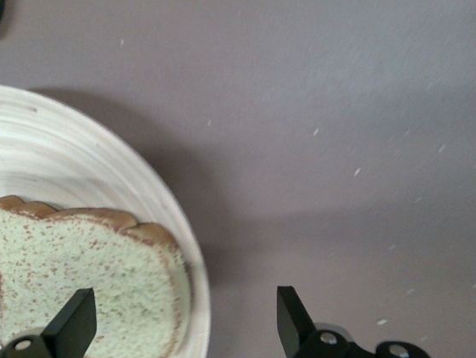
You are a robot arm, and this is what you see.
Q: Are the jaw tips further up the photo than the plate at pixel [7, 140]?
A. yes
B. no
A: B
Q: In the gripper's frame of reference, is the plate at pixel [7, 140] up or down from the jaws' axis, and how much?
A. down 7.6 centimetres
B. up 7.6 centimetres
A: B
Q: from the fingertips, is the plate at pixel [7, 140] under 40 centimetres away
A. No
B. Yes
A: B
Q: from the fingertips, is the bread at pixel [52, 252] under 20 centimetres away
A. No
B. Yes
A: B
